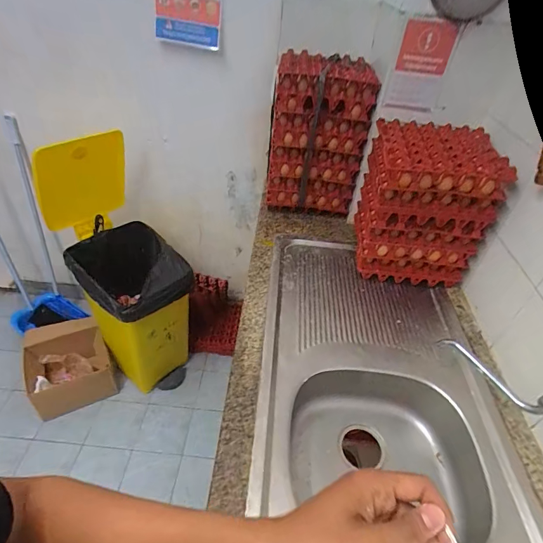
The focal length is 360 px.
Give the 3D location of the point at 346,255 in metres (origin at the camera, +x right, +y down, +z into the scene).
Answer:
(0.230, -0.049, 1.108)

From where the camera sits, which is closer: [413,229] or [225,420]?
[225,420]

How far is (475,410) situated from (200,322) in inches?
50.46

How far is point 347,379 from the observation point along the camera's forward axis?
83.6 centimetres

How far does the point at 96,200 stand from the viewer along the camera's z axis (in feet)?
4.46

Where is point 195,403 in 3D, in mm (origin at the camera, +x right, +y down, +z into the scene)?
(-338, 583, 1606)

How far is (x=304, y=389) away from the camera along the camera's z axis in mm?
826

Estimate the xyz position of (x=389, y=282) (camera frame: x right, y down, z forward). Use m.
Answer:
(0.331, 0.031, 1.020)

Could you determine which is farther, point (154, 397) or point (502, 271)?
point (154, 397)

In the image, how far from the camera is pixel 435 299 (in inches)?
39.41

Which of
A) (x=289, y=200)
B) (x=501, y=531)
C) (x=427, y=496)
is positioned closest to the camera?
(x=427, y=496)

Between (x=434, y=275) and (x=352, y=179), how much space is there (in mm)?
387

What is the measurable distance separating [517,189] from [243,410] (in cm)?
75.0

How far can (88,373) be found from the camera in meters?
1.60

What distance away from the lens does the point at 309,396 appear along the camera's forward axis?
84.8cm

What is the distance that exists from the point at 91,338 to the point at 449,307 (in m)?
1.47

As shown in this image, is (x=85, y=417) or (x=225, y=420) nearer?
(x=225, y=420)

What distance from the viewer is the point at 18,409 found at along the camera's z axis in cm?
157.9

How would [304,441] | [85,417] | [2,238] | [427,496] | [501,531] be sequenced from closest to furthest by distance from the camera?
[427,496] < [501,531] < [304,441] < [85,417] < [2,238]

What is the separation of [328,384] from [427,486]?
1.833 feet

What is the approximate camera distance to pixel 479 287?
93.9cm

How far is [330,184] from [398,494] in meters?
1.00

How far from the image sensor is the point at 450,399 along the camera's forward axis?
2.560 ft
